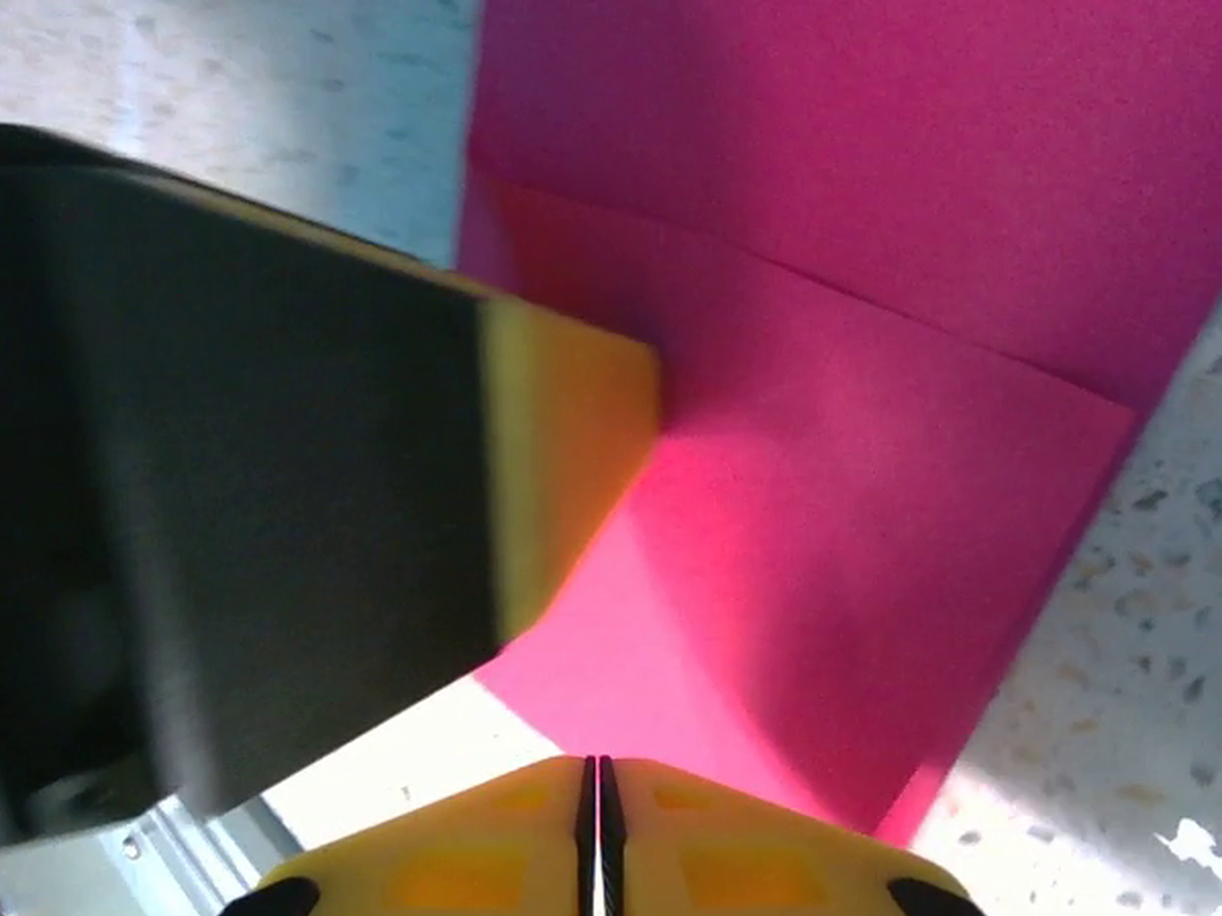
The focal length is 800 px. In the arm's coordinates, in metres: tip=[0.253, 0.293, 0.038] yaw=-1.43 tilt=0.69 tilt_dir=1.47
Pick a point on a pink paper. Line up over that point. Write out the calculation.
Pink paper: pixel (1006, 172)
Spot straight below the gripper: (727, 686)
Error right in the image ≈ 0.029 m
Error up in the image ≈ 0.068 m
Image right, in the arm's axes = (cos(yaw), sin(yaw)) = (cos(-1.43), sin(-1.43)) = (0.140, -0.990)
Image up, in the arm's axes = (-sin(yaw), cos(yaw)) = (0.990, 0.140)
Move = error right × image right + error up × image up = 0.029 × (0.140, -0.990) + 0.068 × (0.990, 0.140) = (0.071, -0.019) m
New position = tip + move = (0.253, 0.293) + (0.071, -0.019) = (0.324, 0.274) m
Length of the move = √(0.071² + (-0.019)²) = 0.073 m
Lined up already (within 0.02 m)? 0.073 ≥ 0.02, so no
